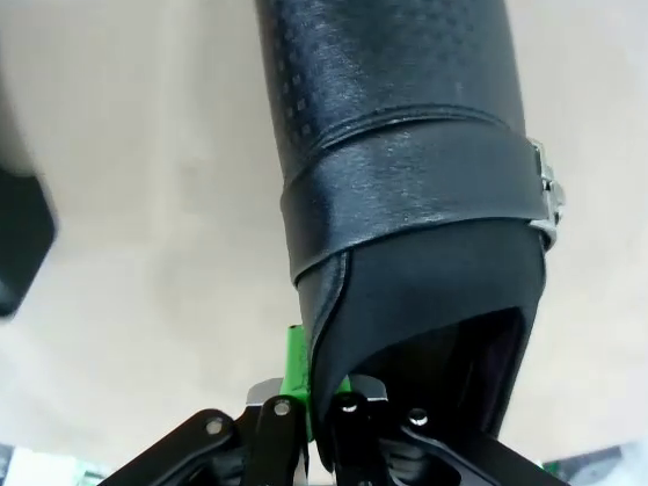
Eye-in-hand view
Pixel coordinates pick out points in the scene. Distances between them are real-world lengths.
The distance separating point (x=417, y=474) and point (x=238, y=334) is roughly 8 inches.
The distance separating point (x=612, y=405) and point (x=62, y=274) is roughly 20 inches.
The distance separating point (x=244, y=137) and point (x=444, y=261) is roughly 6 inches.
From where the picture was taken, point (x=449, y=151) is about 3 inches away.
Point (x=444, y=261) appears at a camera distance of 3 inches.
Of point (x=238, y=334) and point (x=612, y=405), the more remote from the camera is point (x=612, y=405).
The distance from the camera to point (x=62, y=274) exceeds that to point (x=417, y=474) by 6 inches.
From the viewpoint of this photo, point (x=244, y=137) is 8 inches away.
